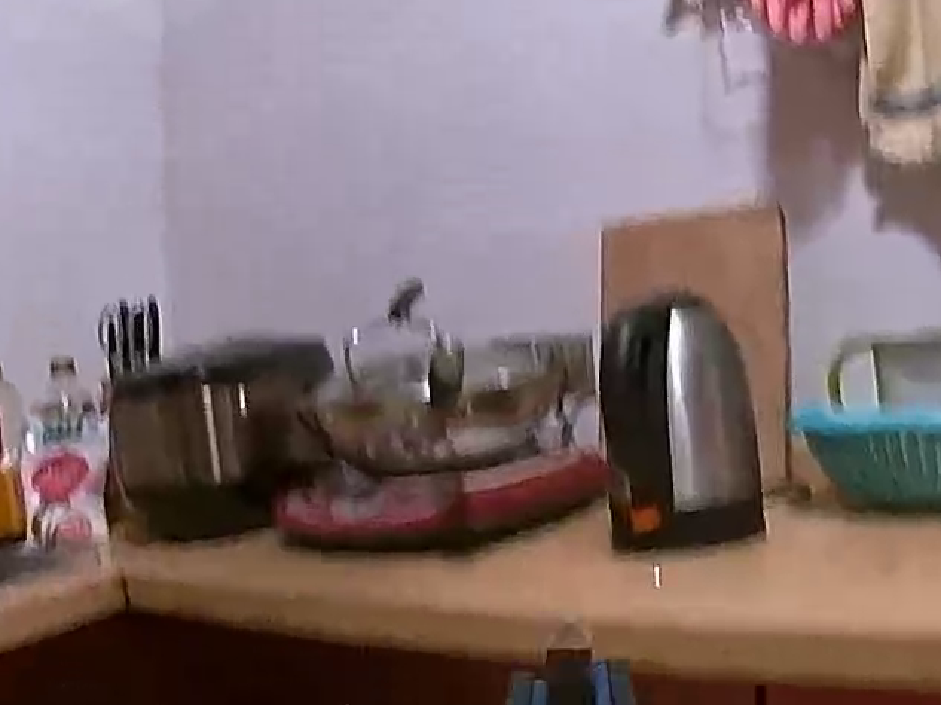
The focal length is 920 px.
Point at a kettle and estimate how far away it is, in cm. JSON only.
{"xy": [678, 418], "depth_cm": 79.2}
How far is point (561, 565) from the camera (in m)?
0.809
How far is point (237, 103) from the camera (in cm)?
150.6
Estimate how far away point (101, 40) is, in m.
1.459
